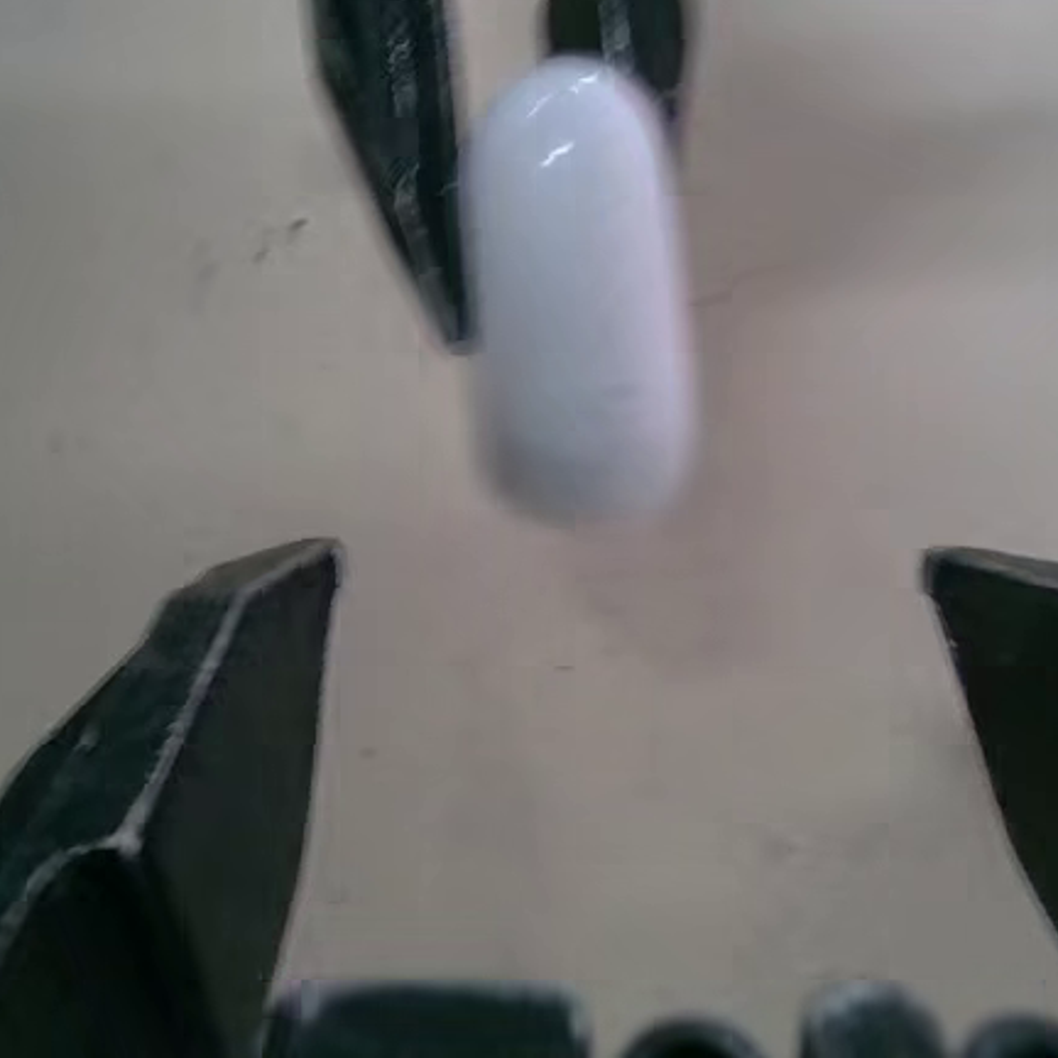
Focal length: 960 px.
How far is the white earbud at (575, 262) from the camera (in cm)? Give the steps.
True size: about 5.0 cm
Endpoints: (561, 57), (594, 518)
Size in the image = sqrt((594 - 561)^2 + (518 - 57)^2) = 462 px
Depth = focal length * true size / size in the image = 960 * 5.0 / 462 = 10.4 cm
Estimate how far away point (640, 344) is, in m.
0.100
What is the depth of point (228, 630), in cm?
7.3
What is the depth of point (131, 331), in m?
0.176
